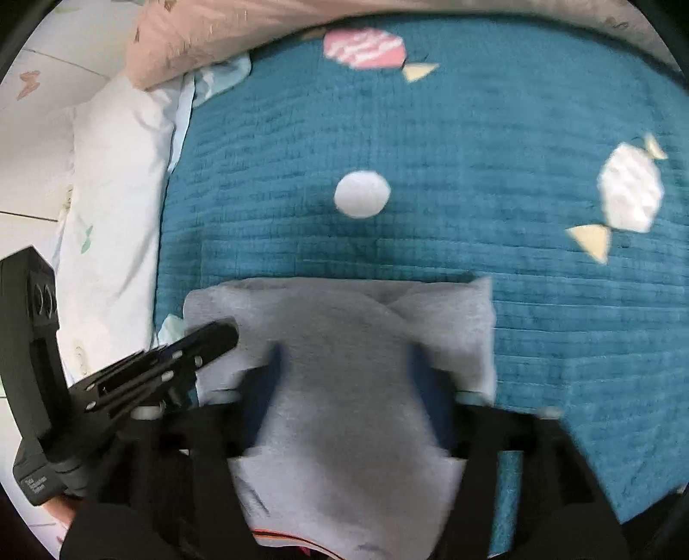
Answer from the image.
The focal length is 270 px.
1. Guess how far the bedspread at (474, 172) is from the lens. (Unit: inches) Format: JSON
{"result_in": 6.6}
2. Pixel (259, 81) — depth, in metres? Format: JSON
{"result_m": 0.258}
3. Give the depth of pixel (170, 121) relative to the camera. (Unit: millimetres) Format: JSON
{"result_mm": 292}
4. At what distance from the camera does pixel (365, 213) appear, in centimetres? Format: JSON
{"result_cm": 19.8}
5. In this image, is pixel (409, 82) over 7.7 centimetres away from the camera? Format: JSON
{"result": true}
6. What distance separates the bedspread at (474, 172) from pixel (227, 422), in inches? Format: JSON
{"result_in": 8.2}
